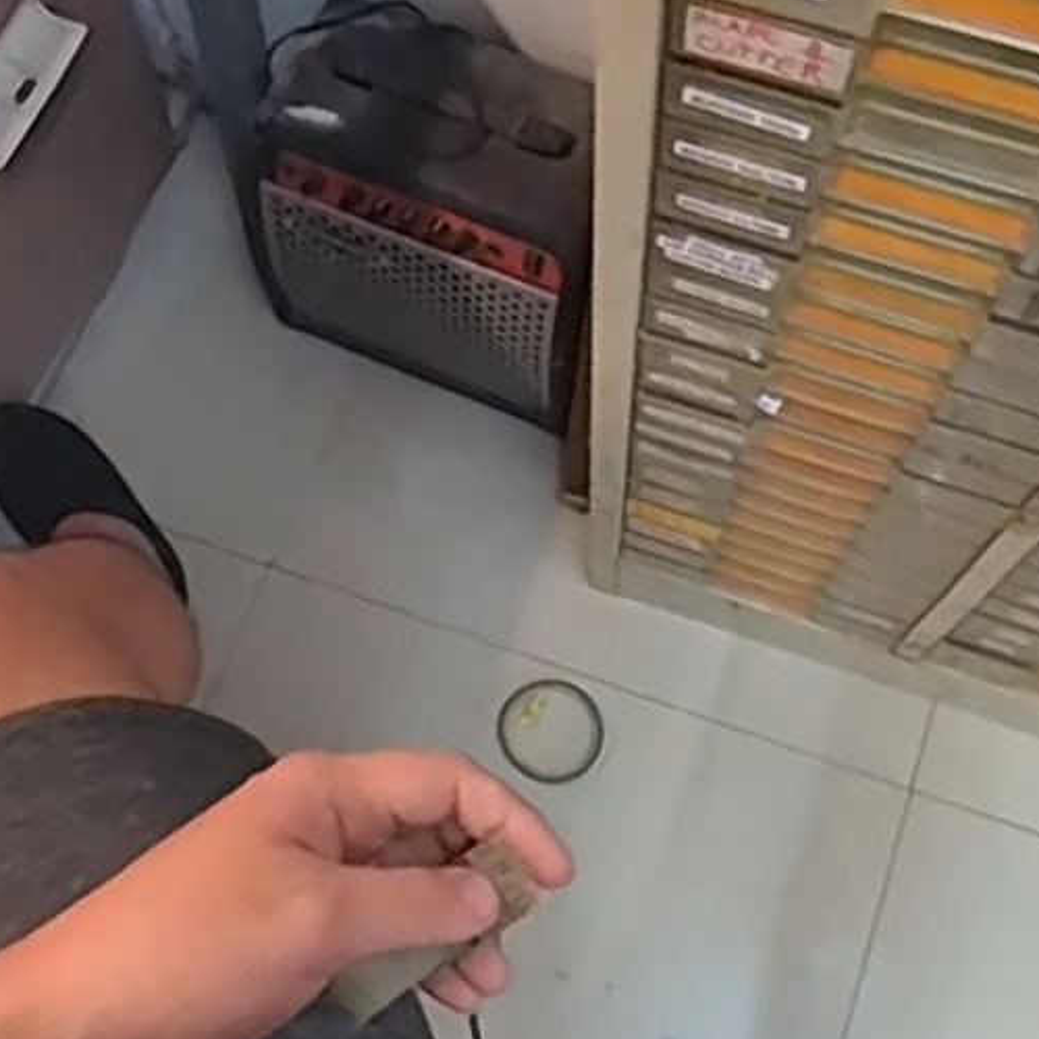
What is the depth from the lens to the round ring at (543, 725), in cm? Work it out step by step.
Edges: (494, 731), (606, 731)
Real size parallel to the image plane ~ 9.7 cm
Size in pixels = 606 - 494 = 112 px
Focal length ~ 1320 px
Depth = focal length * real size / size in pixels = 1320 * 9.7 / 112 = 114.3 cm
